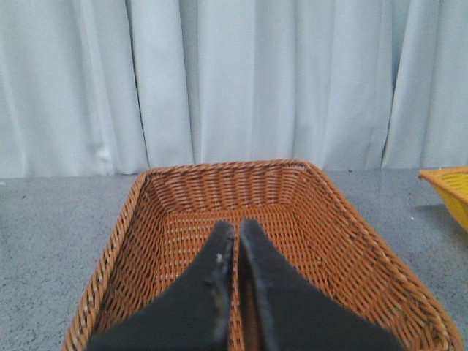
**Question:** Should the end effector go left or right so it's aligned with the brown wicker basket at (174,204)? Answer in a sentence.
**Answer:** To bring the tool in line with the brown wicker basket at (174,204), nudge it left.

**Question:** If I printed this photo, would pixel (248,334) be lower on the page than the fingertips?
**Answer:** Yes.

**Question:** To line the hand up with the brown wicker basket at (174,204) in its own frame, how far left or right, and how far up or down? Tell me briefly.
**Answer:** Move the gripper 77 millimetres left and 155 millimetres down.

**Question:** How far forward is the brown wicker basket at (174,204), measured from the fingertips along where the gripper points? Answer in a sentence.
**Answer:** The brown wicker basket at (174,204) lies ahead of the gripper tips, along the gripper axis, by 342 millimetres.

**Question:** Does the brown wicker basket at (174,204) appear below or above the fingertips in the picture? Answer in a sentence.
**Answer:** In the picture, the brown wicker basket at (174,204) is above the fingertips.

